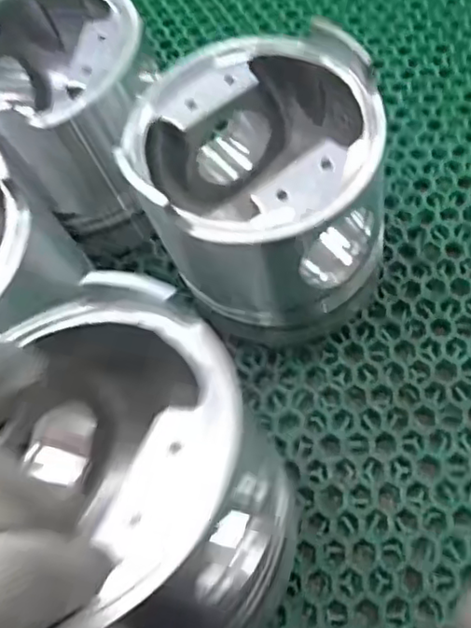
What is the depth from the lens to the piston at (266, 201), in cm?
27.4
